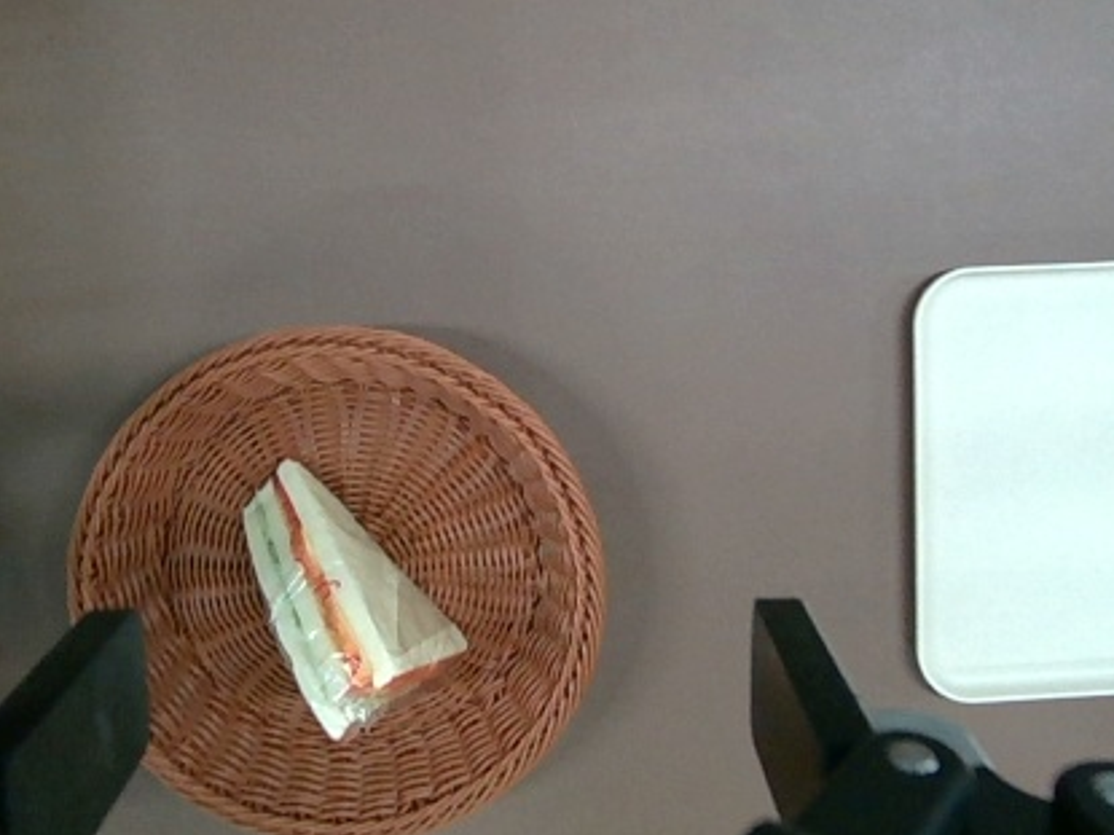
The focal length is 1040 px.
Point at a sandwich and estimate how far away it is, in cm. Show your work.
Position in the image: (344, 602)
Endpoints: (275, 629), (383, 549)
Size in pixels = sqrt((383 - 275)**2 + (629 - 549)**2) = 134 px
True size ~ 7.0 cm
Distance = focal length * true size / size in pixels = 1040 * 7.0 / 134 = 54.3 cm
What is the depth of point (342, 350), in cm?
56.7
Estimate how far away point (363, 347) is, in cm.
56.6
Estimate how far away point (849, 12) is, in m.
0.604
